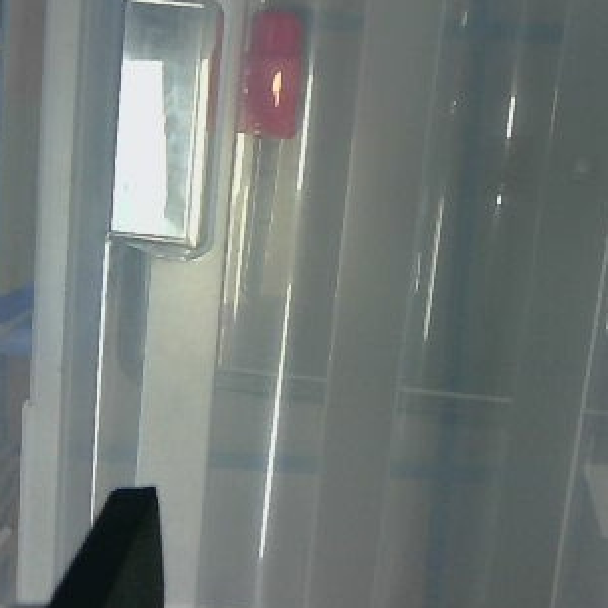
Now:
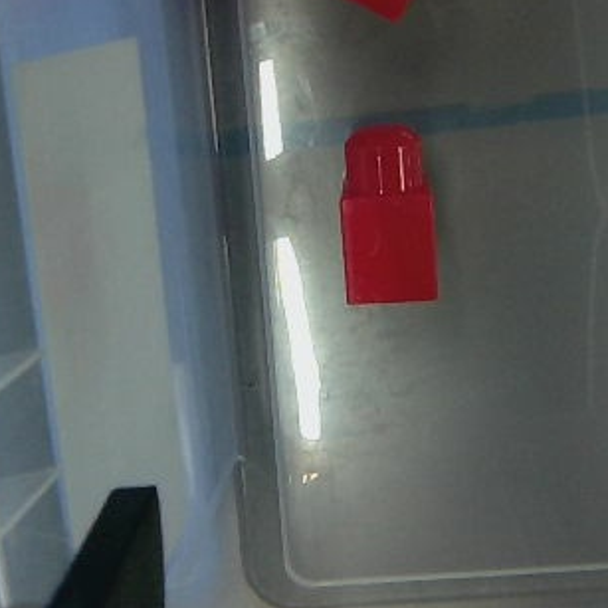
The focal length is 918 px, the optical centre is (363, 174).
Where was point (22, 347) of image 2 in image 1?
out of view
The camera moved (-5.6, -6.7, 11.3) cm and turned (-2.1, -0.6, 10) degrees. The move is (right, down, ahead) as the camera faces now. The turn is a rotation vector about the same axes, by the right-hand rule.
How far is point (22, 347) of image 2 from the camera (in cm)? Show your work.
In image 1: out of view, so can't triangulate
Estimated depth: about 18.7 cm
